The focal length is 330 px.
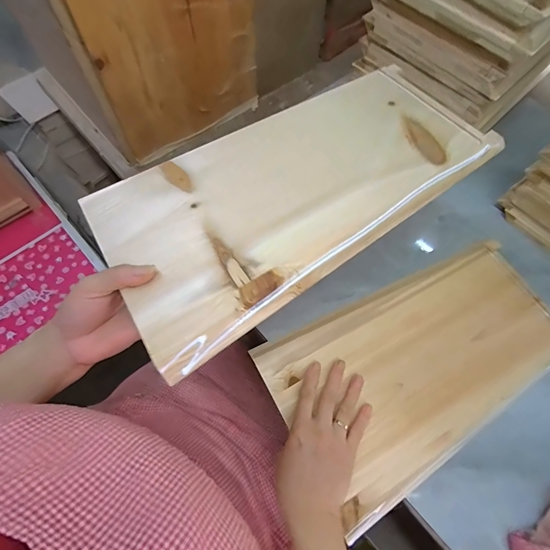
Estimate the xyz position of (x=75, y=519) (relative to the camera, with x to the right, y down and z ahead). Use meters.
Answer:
(-0.116, 0.142, 0.190)

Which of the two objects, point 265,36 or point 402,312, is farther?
point 265,36

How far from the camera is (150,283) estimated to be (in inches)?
12.50

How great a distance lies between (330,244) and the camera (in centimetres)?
33.0

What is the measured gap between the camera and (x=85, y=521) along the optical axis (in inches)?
7.53

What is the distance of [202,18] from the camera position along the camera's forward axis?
0.490 m

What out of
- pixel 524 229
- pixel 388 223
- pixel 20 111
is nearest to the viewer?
pixel 388 223

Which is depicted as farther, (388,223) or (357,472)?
(357,472)

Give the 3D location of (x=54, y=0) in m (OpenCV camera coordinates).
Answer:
(-0.246, -0.305, 0.364)

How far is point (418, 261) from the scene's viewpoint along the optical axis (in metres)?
0.526

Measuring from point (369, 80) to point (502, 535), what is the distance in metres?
0.585

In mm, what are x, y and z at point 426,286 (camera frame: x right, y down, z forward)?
(236, 19, 508)

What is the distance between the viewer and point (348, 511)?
38.1 cm

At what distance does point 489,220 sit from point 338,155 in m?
0.365

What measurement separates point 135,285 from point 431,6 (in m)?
0.540

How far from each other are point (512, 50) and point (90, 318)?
0.586 meters

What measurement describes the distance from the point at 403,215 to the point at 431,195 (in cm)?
4.2

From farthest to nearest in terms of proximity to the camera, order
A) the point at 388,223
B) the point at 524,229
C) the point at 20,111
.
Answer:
the point at 20,111, the point at 524,229, the point at 388,223

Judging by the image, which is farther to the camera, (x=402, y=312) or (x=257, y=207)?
(x=402, y=312)

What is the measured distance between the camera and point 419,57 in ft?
1.698

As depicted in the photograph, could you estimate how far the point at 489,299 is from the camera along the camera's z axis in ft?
1.649

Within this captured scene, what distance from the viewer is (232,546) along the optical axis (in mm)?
214

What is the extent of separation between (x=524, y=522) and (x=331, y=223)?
42.8 centimetres
